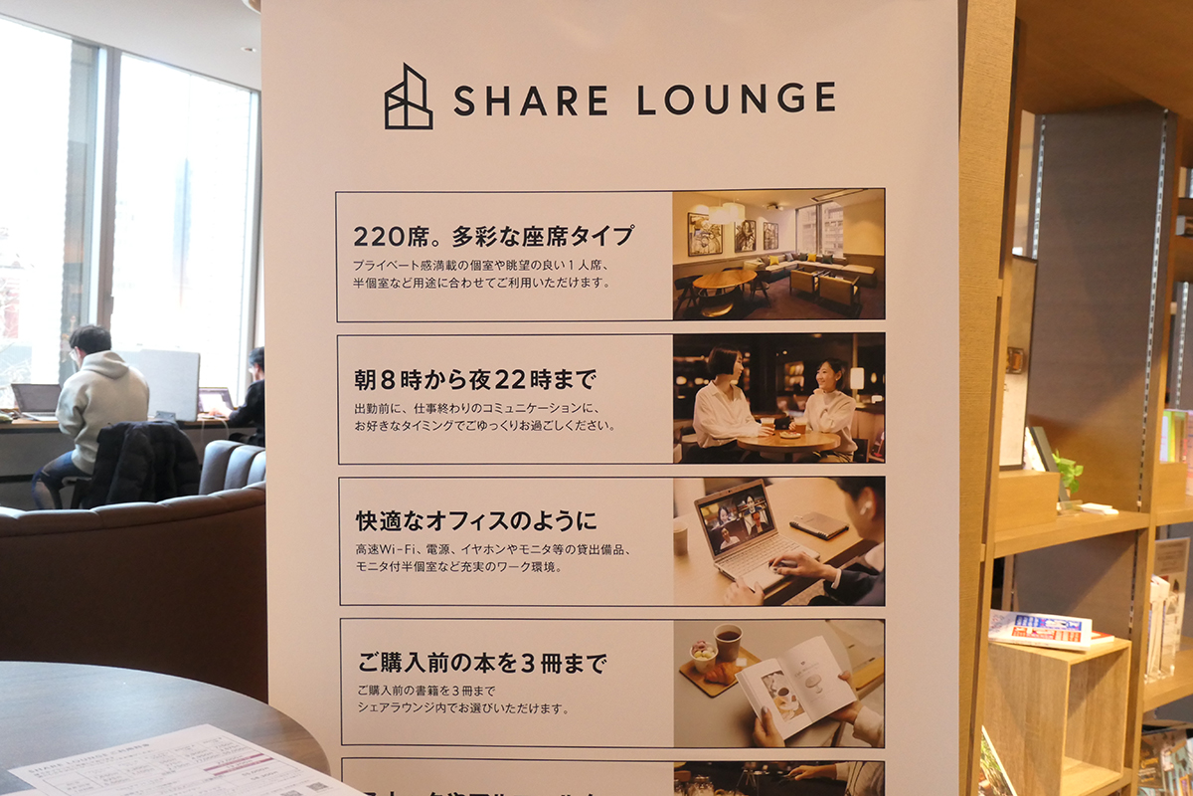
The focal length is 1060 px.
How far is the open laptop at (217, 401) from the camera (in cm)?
779.9
